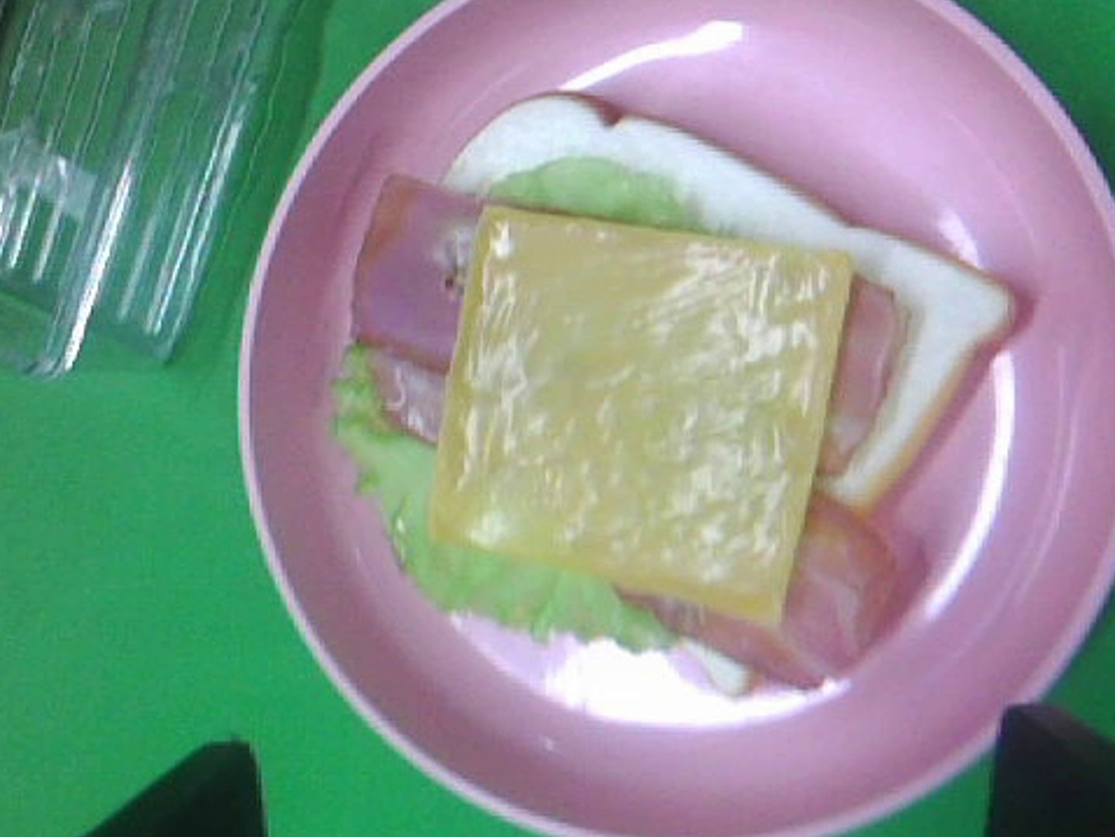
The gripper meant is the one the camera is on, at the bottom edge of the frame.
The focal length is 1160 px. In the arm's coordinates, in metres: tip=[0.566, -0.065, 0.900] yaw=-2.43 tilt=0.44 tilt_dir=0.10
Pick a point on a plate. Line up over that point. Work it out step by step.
Plate: at (880, 99)
Spot straight below the gripper: (821, 582)
Error right in the image ≈ 0.006 m
Error up in the image ≈ 0.103 m
Image right, in the arm's axes = (cos(yaw), sin(yaw)) = (cos(-2.43), sin(-2.43)) = (-0.757, -0.653)
Image up, in the arm's axes = (-sin(yaw), cos(yaw)) = (0.653, -0.757)
Move = error right · image right + error up · image up = 0.006 · (-0.757, -0.653) + 0.103 · (0.653, -0.757) = (0.063, -0.082) m
Goal = tip + move = (0.566, -0.065) + (0.063, -0.082) = (0.629, -0.147) m
Distance to move = √(0.063² + (-0.082)²) = 0.103 m
Lined up to begin with (within 0.02 m)? 0.103 ≥ 0.02, so no
